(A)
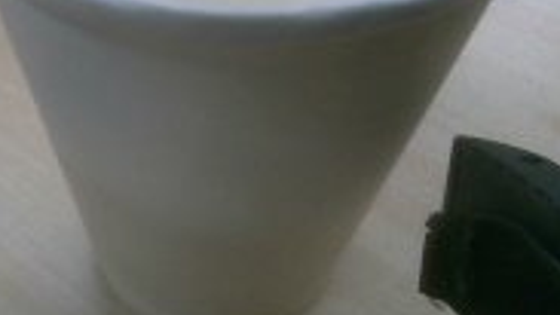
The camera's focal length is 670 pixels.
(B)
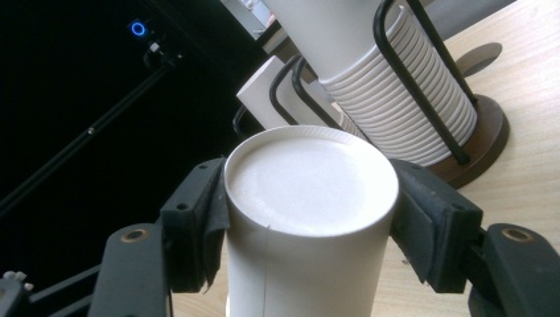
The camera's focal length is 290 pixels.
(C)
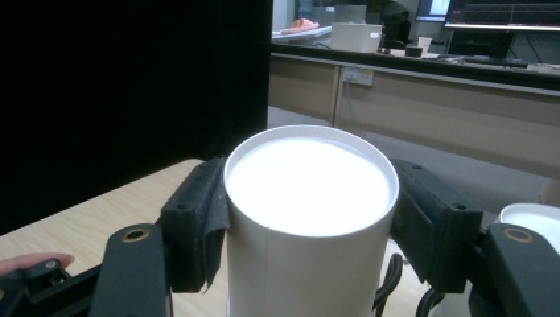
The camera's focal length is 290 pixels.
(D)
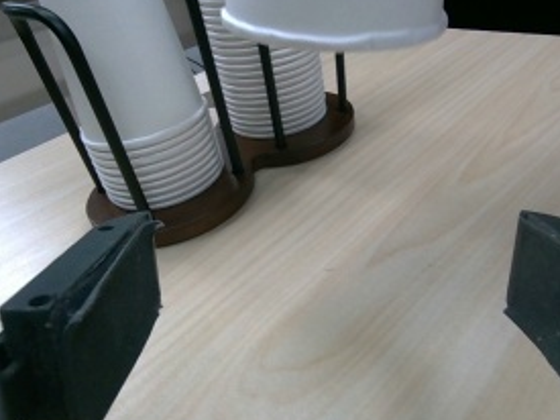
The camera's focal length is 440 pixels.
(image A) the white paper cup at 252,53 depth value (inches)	2.4
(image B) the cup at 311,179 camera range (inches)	3.5
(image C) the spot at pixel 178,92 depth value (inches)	47.1
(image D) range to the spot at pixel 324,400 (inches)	6.3
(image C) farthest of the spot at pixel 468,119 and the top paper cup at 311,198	spot at pixel 468,119
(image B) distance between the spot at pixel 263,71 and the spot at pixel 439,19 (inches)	83.3
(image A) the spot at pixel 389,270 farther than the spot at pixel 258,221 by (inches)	2.2
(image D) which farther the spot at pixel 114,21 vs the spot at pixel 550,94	spot at pixel 550,94
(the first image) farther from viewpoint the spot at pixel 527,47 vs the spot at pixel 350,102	spot at pixel 527,47
